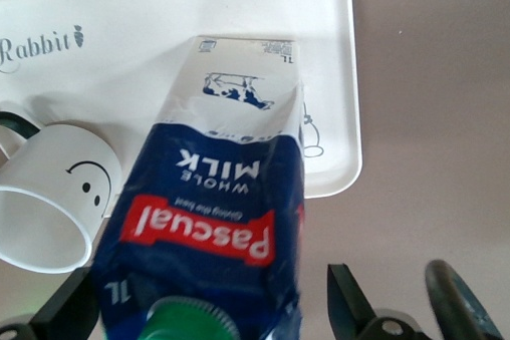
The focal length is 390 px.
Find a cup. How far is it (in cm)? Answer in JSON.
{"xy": [33, 214], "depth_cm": 31.4}
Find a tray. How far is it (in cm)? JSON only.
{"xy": [82, 47], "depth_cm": 28.9}
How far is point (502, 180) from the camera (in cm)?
33.3
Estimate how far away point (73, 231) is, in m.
0.312
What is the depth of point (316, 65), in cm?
28.1
